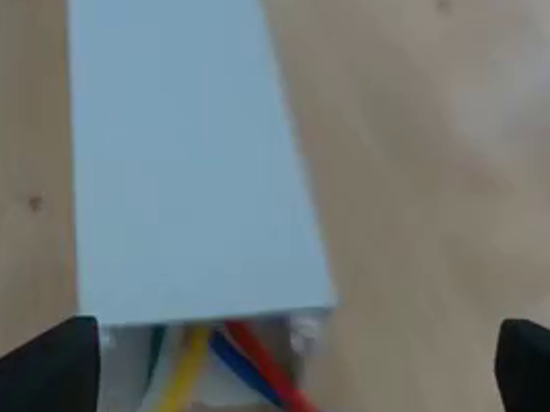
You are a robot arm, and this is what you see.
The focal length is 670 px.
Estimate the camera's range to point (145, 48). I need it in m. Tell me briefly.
In this image, the depth of point (145, 48) is roughly 0.175 metres.
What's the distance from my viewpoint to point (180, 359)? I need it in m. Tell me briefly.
The estimated depth of point (180, 359) from the camera is 0.166 metres.
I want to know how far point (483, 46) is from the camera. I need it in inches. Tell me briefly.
The distance from the camera to point (483, 46) is 10.4 inches.
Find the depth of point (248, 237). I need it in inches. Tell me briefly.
From the viewpoint of this photo, point (248, 237) is 5.6 inches away.
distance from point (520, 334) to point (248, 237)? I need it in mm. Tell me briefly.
A straight line from point (520, 334) to point (248, 237) would be 61 millimetres long.
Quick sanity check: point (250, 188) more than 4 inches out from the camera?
yes
